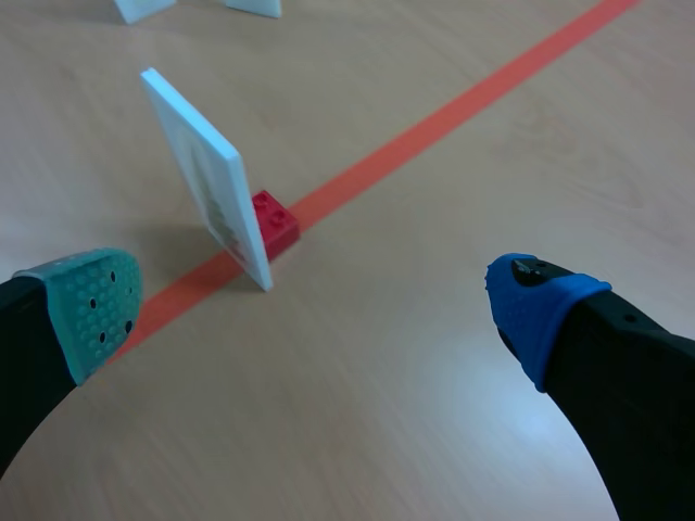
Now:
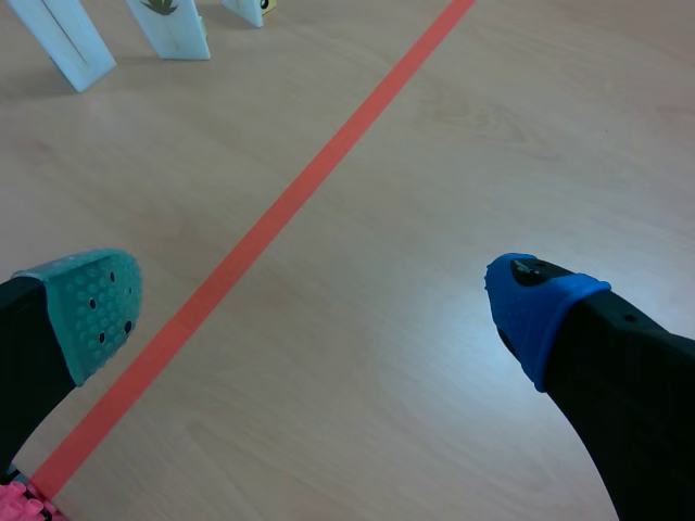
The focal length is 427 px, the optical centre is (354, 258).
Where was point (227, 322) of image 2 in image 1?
[195, 338]
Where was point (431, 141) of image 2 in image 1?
[516, 176]
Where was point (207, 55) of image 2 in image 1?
[278, 13]
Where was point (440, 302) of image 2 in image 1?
[469, 392]
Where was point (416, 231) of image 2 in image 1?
[464, 287]
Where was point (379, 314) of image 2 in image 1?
[385, 384]
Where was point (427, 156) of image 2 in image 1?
[505, 194]
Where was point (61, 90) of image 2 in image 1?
[109, 18]
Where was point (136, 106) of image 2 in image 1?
[182, 53]
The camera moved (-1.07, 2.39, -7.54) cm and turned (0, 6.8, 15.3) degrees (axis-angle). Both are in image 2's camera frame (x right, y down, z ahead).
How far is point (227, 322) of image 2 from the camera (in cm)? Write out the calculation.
In image 1: (195, 338)
Lens distortion: small
Without the rotation = (195, 338) rotated by (0, -6.8, -15.3) degrees = (164, 390)
Disparity in y = 390 - 322 = 68 px
Pixels from centre = 390 - 258 = 132 px
Depth = (focal length * move down - pixels from centre * move ahead) / disparity = (427 * 2.39 - 132 * (-7.54)) / 68 = (1020.53 - (-995.28)) / 68 = 2015.81 / 68 = 29.6 cm
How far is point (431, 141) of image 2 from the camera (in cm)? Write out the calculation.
In image 1: (516, 176)
Lens distortion: small
Without the rotation = (516, 176) rotated by (0, -6.8, -15.3) degrees = (435, 147)
Disparity in y = 147 - 141 = 6 px, too small to triangulate
Depth ≈ 36.5 cm
